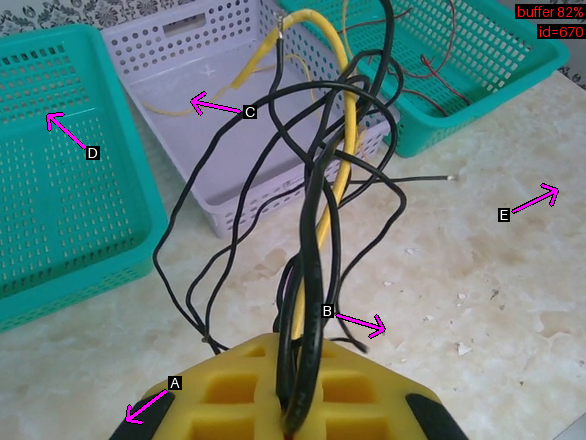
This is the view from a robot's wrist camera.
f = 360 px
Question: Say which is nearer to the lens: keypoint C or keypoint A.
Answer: keypoint A

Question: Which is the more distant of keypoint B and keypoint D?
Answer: keypoint D

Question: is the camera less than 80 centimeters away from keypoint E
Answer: yep

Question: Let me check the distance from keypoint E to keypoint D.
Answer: about 69.2 centimeters

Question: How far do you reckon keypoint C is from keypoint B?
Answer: about 40.5 centimeters

